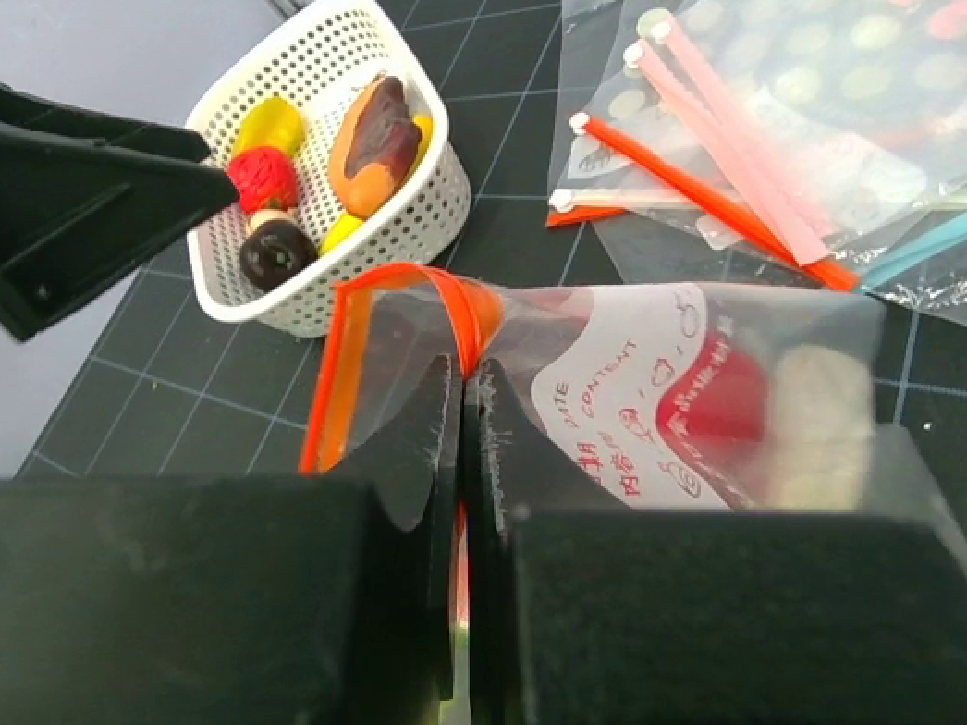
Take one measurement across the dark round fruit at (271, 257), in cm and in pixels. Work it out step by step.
Real size ≈ 5.7 cm
Opposite edges: (250, 279), (299, 230)
Apparent size = √((299 - 250)² + (279 - 230)²) = 69 px
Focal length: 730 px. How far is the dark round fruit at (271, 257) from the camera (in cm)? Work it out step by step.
Depth = focal length × real size / apparent size = 730 × 5.7 / 69 = 60.3 cm
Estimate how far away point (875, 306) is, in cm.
37.8
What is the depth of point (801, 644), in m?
0.030
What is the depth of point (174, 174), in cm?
24.4
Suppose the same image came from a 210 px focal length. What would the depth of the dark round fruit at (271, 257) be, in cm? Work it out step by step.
Depth = focal length × real size / apparent size = 210 × 5.7 / 69 = 17.3 cm
